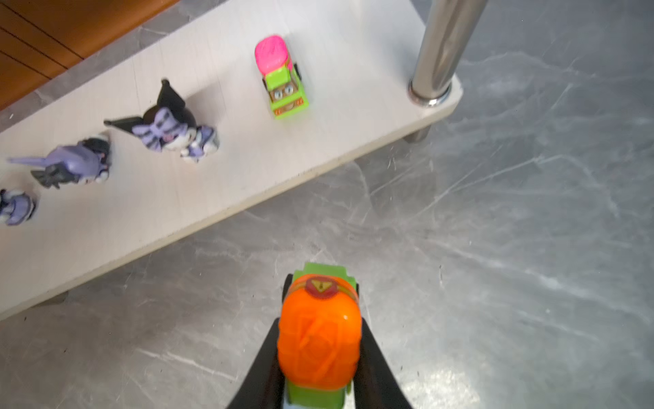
[request] Tell me how far into the scene pixel (78, 299) sits, measured from the camera. (in centimeters)
[reply] 28.1
[request] For this image, determine the depth of the pink-roofed blocky car at (281, 77). (in centimeters)
[reply] 16.5
[request] depth check: pixel (235, 332) vs pixel (162, 207), which is farther
[reply] pixel (235, 332)
[request] Determine whether pixel (158, 329) is positioned farther from the camera than pixel (326, 90). True or false?
[reply] True.
